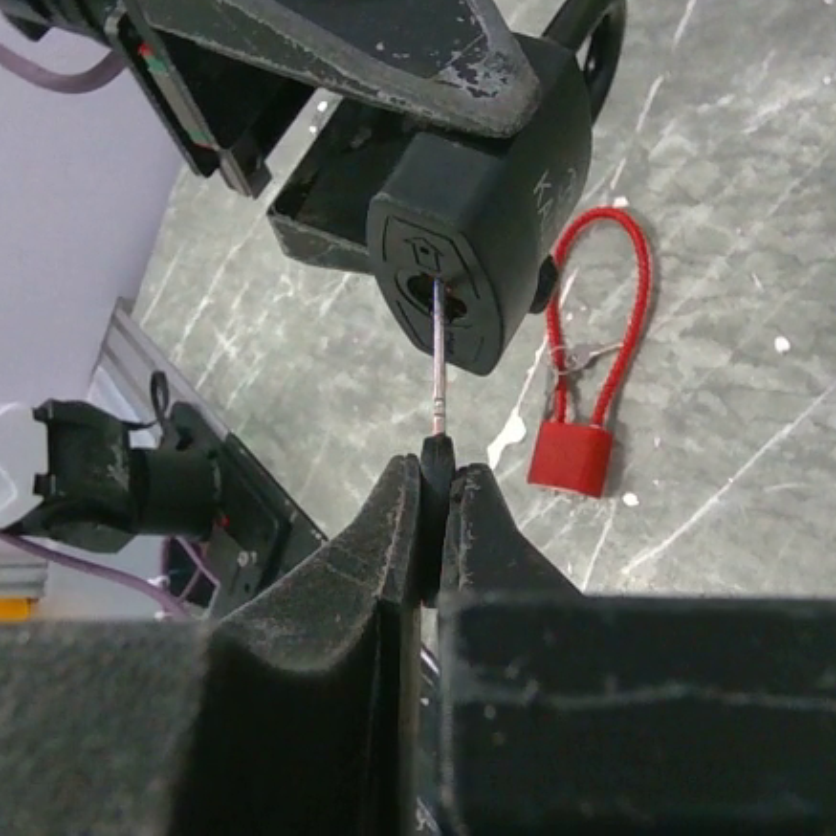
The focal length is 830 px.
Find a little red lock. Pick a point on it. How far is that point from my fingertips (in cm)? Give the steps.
Where the fingertips would meet: at (449, 477), depth ≈ 14.9 cm
Little red lock: at (571, 444), depth ≈ 37.7 cm
Forward = object depth − fingertip depth = 37.7 − 14.9 = 22.8 cm
Right of the fingertips ≈ 4.6 cm
Down from the fingertips ≈ 1.4 cm
Straight-line distance = √(forward² + right² + down²) = √(22.8² + 4.6² + 1.4²) = 23.3 cm
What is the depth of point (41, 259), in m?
0.759
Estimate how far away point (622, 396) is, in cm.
38.4
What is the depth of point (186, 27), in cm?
16.0
